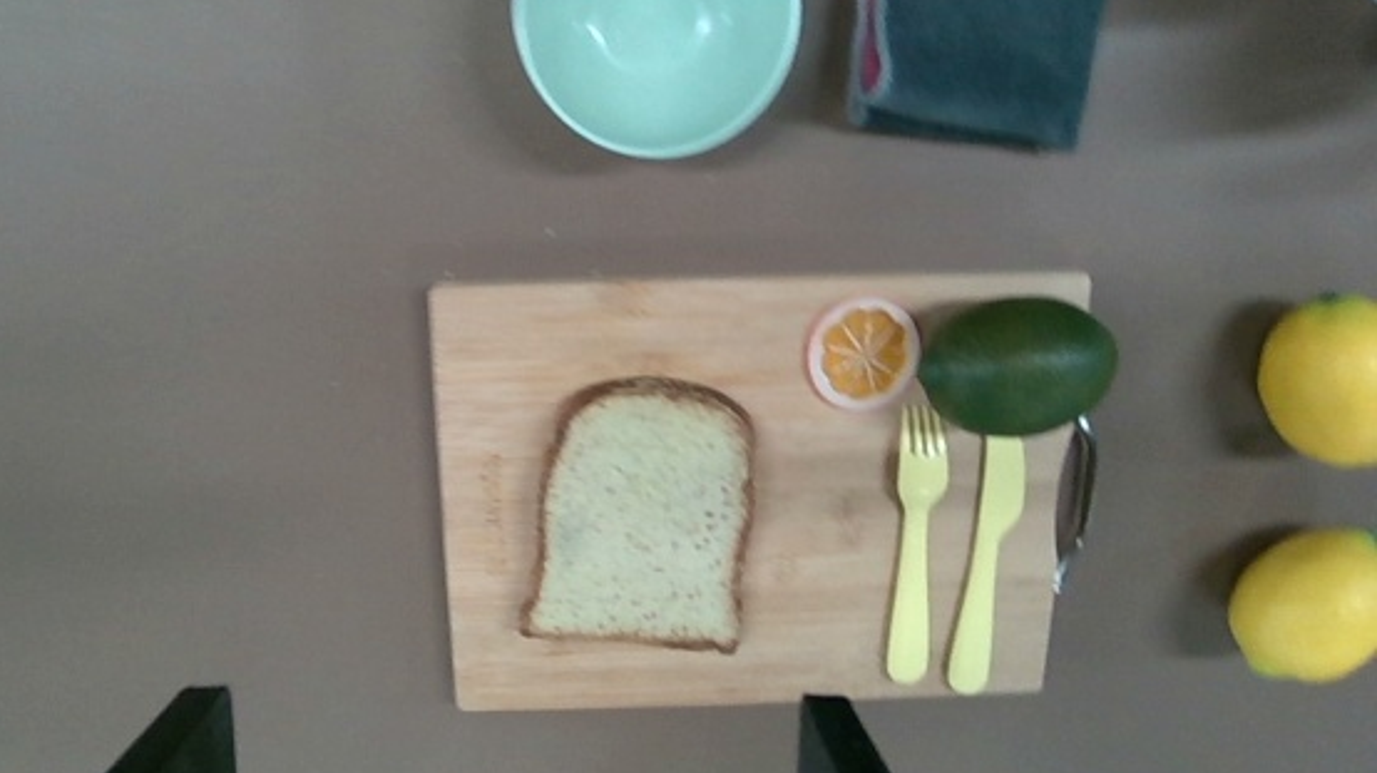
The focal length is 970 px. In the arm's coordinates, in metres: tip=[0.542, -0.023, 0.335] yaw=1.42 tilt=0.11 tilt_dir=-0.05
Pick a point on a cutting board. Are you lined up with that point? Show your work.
Cutting board: pixel (518, 349)
Spot straight below the gripper: (551, 340)
Gap right in the image ≈ -0.017 m
Gap up in the image ≈ -0.005 m
Image right, in the arm's axes = (cos(yaw), sin(yaw)) = (cos(1.42), sin(1.42)) = (0.150, 0.989)
Image up, in the arm's axes = (-sin(yaw), cos(yaw)) = (-0.989, 0.150)
Move = gap right × image right + gap up × image up = -0.017 × (0.150, 0.989) + (-0.005) × (-0.989, 0.150) = (0.002, -0.018) m
New position = tip + move = (0.542, -0.023) + (0.002, -0.018) = (0.544, -0.041) m
Distance to move = √(0.002² + (-0.018)²) = 0.018 m
Lined up (within 0.02 m)? 0.018 < 0.02, so yes
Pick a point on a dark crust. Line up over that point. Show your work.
Dark crust: pixel (640, 386)
Spot straight below the gripper: (551, 340)
Gap right in the image ≈ 0.044 m
Gap up in the image ≈ -0.025 m
Image right, in the arm's axes = (cos(yaw), sin(yaw)) = (cos(1.42), sin(1.42)) = (0.150, 0.989)
Image up, in the arm's axes = (-sin(yaw), cos(yaw)) = (-0.989, 0.150)
Move = gap right × image right + gap up × image up = 0.044 × (0.150, 0.989) + (-0.025) × (-0.989, 0.150) = (0.031, 0.040) m
New position = tip + move = (0.542, -0.023) + (0.031, 0.040) = (0.573, 0.017) m
Distance to move = √(0.031² + 0.040²) = 0.051 m
Lined up before moving (within 0.02 m)? 0.051 ≥ 0.02, so no
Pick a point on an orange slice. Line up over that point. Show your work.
Orange slice: pixel (866, 336)
Spot straight below the gripper: (551, 340)
Gap right in the image ≈ 0.156 m
Gap up in the image ≈ -0.001 m
Image right, in the arm's axes = (cos(yaw), sin(yaw)) = (cos(1.42), sin(1.42)) = (0.150, 0.989)
Image up, in the arm's axes = (-sin(yaw), cos(yaw)) = (-0.989, 0.150)
Move = gap right × image right + gap up × image up = 0.156 × (0.150, 0.989) + (-0.001) × (-0.989, 0.150) = (0.024, 0.154) m
New position = tip + move = (0.542, -0.023) + (0.024, 0.154) = (0.566, 0.131) m
Distance to move = √(0.024² + 0.154²) = 0.156 m
Lined up before moving (within 0.02 m)? 0.156 ≥ 0.02, so no
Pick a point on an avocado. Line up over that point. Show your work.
Avocado: pixel (1020, 364)
Spot straight below the gripper: (551, 340)
Gap right in the image ≈ 0.209 m
Gap up in the image ≈ -0.004 m
Image right, in the arm's axes = (cos(yaw), sin(yaw)) = (cos(1.42), sin(1.42)) = (0.150, 0.989)
Image up, in the arm's axes = (-sin(yaw), cos(yaw)) = (-0.989, 0.150)
Move = gap right × image right + gap up × image up = 0.209 × (0.150, 0.989) + (-0.004) × (-0.989, 0.150) = (0.035, 0.206) m
New position = tip + move = (0.542, -0.023) + (0.035, 0.206) = (0.577, 0.183) m
Distance to move = √(0.035² + 0.206²) = 0.209 m
Lined up before moving (within 0.02 m)? 0.209 ≥ 0.02, so no
